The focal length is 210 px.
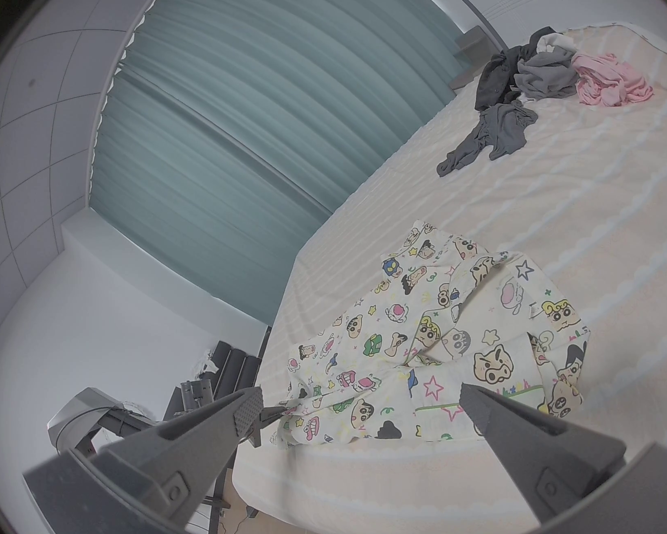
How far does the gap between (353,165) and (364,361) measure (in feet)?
4.741

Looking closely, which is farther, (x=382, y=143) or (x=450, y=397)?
(x=382, y=143)

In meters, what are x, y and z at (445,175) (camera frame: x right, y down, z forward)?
(0.311, -0.264, 0.524)

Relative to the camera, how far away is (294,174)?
1.547m

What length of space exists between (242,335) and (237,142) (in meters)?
1.965

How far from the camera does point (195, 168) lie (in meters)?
1.513

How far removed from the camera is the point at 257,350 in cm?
230.2

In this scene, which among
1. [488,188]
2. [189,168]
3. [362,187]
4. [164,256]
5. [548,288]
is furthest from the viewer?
[164,256]

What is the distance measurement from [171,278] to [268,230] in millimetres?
1362

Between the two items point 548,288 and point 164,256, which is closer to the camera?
point 548,288

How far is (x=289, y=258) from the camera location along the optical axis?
2023mm

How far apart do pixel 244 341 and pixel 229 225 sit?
1311 mm

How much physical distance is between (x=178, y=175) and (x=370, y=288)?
1962 mm

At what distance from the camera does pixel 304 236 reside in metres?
1.859

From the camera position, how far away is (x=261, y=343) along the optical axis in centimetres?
237.8

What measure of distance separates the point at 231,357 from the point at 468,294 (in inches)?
94.25

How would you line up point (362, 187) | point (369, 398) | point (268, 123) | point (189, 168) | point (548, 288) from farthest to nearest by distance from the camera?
point (189, 168), point (268, 123), point (362, 187), point (369, 398), point (548, 288)

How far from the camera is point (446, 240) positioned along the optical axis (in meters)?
0.349

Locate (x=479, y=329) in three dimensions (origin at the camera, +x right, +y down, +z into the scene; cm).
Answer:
(19.2, 8.0, 23.1)

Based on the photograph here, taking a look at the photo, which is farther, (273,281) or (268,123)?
(273,281)

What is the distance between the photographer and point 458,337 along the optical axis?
0.822 feet

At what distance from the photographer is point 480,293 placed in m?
0.253

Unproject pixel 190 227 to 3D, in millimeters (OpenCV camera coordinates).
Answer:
(-1383, -390, 1833)
